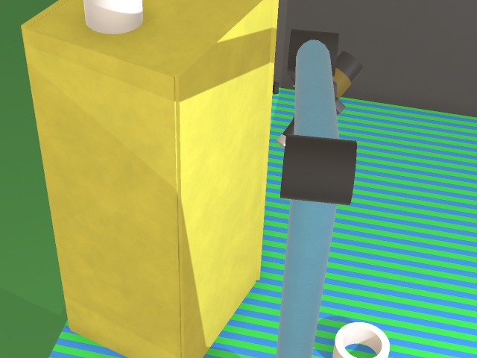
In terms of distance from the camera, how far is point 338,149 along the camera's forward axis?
94.1 cm

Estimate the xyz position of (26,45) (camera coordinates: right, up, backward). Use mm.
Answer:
(-319, 201, -1237)

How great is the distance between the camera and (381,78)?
2268 mm

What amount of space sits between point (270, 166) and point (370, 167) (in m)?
0.26

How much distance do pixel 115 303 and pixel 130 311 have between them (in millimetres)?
31

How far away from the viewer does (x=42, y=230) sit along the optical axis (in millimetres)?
2860

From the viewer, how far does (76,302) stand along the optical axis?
1595mm

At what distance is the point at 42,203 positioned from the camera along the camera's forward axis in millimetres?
2966

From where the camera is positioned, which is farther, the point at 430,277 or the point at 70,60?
the point at 430,277

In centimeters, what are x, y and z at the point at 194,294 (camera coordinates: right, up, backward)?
(-7.8, -20.7, -146.9)

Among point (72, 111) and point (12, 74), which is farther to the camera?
point (12, 74)

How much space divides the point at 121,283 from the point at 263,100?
16.38 inches

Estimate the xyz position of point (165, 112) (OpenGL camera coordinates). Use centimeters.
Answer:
(-10.4, 9.5, -117.6)

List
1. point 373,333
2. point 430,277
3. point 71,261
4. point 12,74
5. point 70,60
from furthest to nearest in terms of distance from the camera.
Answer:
point 12,74 → point 430,277 → point 373,333 → point 71,261 → point 70,60

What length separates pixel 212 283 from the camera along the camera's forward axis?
5.033ft

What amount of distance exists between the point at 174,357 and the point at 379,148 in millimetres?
891

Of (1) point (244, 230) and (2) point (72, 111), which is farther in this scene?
(1) point (244, 230)

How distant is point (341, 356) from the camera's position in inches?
62.25

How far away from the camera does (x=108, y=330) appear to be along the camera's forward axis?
5.237 ft

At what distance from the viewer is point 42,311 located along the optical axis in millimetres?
2585

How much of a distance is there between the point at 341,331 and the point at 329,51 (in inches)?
22.43

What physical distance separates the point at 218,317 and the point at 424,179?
2.378 feet

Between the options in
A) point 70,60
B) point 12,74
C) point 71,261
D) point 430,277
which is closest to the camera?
point 70,60
